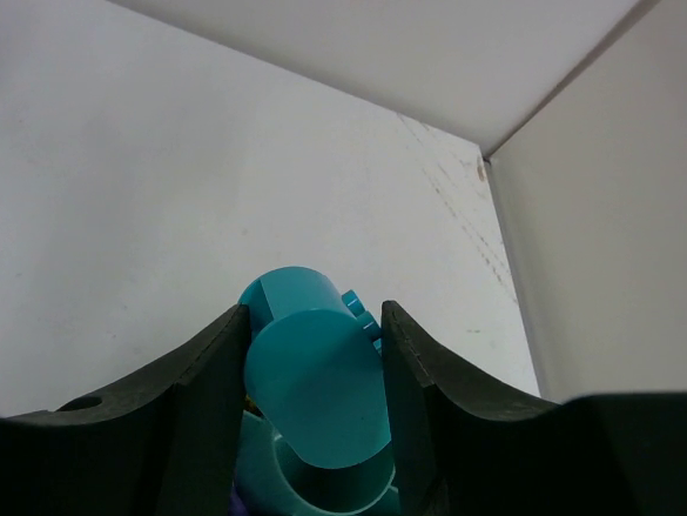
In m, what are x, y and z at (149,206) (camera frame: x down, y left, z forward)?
(-0.041, 0.154, 0.365)

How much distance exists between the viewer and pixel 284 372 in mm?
132

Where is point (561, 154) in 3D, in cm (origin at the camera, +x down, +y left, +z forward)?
(-12.0, -25.2, 53.8)

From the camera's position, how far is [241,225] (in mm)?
394

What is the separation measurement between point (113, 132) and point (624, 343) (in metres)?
0.480

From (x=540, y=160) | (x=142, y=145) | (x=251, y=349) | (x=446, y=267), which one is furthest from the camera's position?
(x=540, y=160)

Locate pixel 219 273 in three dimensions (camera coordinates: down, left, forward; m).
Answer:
(0.012, 0.097, 0.361)

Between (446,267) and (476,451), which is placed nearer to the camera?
(476,451)

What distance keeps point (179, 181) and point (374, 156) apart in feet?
0.735

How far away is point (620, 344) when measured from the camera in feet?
1.360

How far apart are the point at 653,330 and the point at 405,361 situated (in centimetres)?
38.3

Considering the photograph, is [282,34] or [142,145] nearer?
[142,145]

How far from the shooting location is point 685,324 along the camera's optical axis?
369 mm

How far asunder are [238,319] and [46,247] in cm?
25.7

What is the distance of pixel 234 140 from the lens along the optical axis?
0.443 meters

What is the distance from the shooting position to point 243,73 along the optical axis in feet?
1.648

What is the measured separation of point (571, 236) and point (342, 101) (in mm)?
300

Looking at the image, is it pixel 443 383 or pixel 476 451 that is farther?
pixel 443 383

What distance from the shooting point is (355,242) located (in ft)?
1.443

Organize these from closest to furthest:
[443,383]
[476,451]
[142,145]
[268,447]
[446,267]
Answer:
[476,451], [443,383], [268,447], [142,145], [446,267]

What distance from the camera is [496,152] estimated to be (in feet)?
2.134

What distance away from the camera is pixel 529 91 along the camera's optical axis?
1.913 feet

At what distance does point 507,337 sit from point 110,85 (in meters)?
0.445
